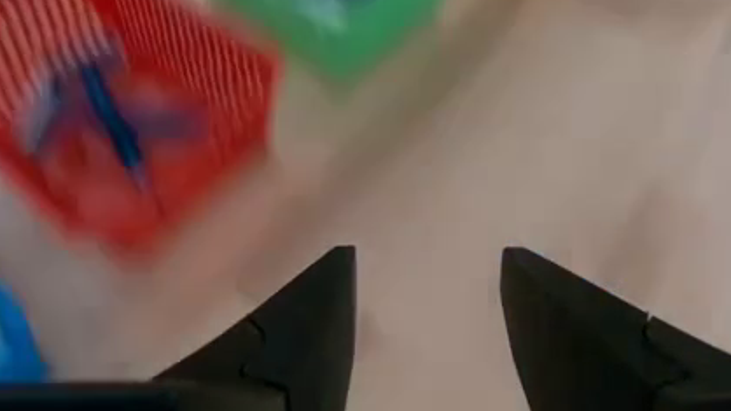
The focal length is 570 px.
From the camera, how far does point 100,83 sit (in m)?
0.29

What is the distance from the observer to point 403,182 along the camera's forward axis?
281 mm

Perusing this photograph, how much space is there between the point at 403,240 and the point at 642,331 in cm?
19.7

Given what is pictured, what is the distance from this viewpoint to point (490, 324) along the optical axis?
0.25 meters

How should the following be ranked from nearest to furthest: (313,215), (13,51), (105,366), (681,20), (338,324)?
1. (338,324)
2. (105,366)
3. (313,215)
4. (13,51)
5. (681,20)

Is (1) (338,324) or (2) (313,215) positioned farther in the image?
(2) (313,215)

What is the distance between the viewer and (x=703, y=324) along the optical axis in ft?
0.80

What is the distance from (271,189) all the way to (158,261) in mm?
62

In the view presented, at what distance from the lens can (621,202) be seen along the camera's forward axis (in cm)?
27.5

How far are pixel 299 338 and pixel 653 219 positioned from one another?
0.25m

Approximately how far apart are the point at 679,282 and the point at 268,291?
0.609ft

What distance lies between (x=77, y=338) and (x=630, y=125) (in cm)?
28.8

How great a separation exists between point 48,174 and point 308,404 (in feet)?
0.85

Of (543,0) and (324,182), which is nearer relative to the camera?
(324,182)

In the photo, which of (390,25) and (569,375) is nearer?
(569,375)

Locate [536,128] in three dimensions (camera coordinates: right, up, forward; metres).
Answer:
(0.091, 0.041, 0.298)

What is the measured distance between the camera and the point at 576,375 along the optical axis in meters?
0.07

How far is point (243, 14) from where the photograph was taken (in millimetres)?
333

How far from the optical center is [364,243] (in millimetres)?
265

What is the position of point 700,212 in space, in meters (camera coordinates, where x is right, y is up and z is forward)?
(0.164, -0.003, 0.272)

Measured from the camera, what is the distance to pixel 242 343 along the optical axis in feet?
0.23

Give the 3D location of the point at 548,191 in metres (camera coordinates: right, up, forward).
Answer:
(0.091, 0.007, 0.279)

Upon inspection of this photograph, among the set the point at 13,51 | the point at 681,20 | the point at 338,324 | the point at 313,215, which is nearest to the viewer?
the point at 338,324
